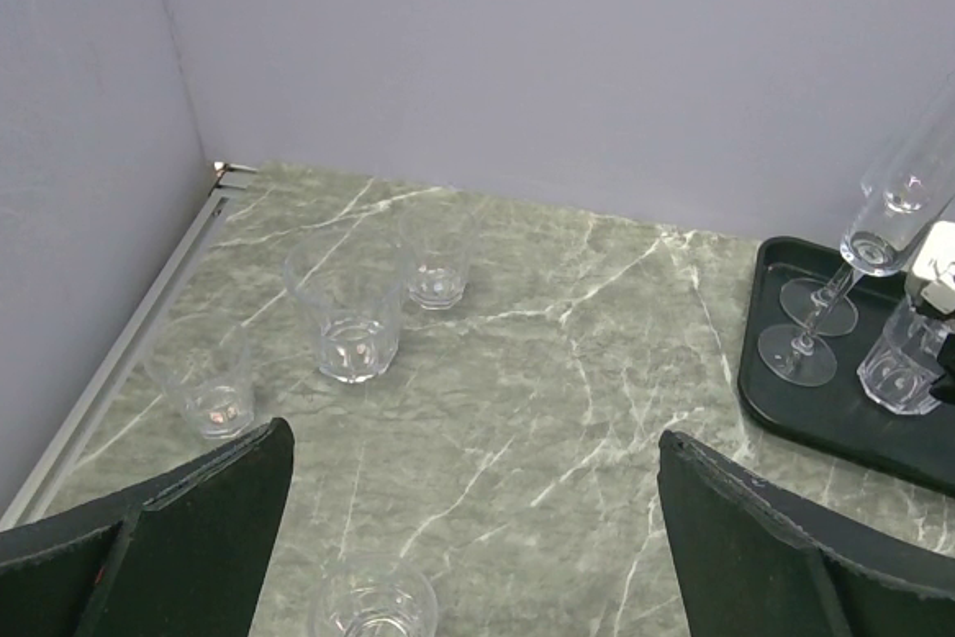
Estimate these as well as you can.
For the next grasp on the small tumbler @ (x=197, y=361), shift left or shift right? left
If I'm looking through this camera, how far away is the small tumbler @ (x=197, y=361)? In mm, please. 487
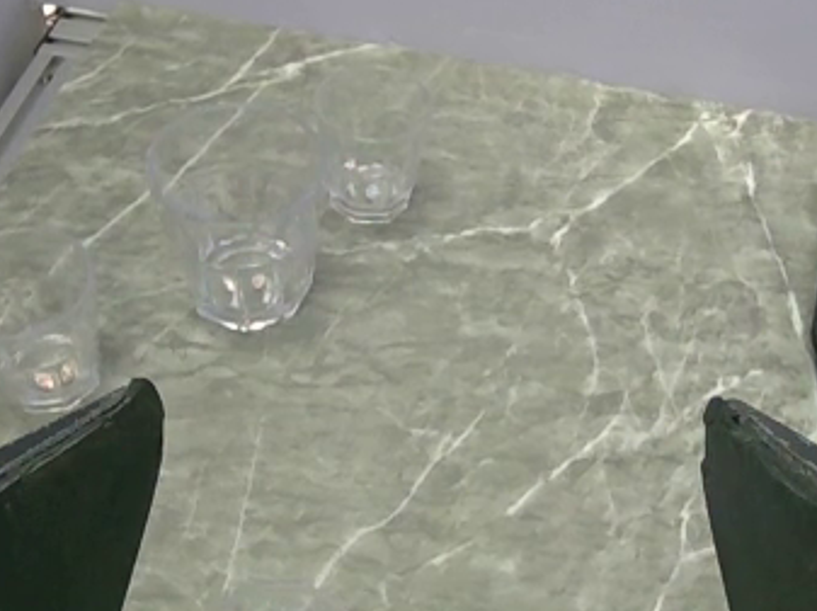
For the next grasp on the small tumbler @ (x=15, y=294), shift left or shift right? left
If I'm looking through this camera, how far away is the small tumbler @ (x=15, y=294)? In mm, please. 489
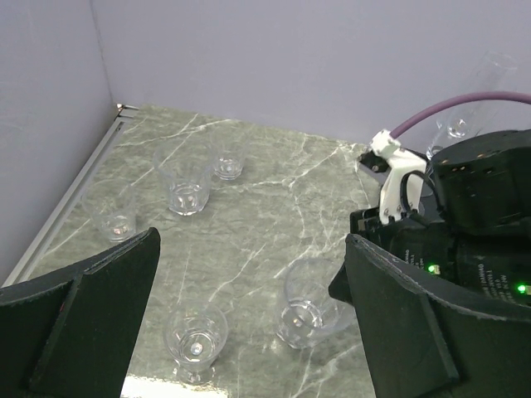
For the next grasp on the small tumbler @ (x=109, y=203), shift left or shift right? left
If I'm looking through this camera, how far away is the small tumbler @ (x=109, y=203)? In mm, please. 485
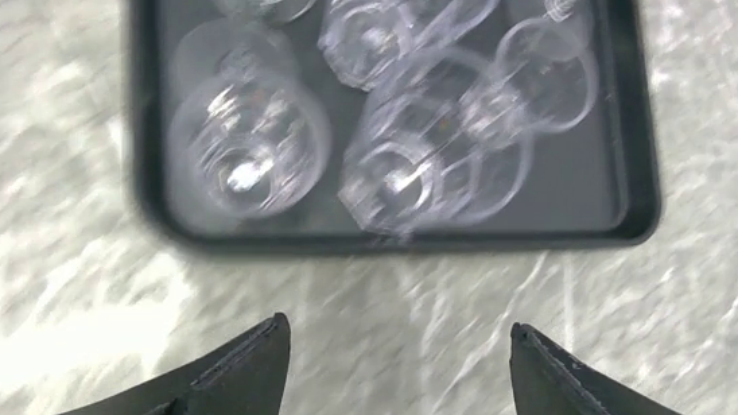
For the next grasp on the black tray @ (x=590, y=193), shift left or shift right? right
If I'm looking through this camera, how far away is the black tray? In mm, please. 384
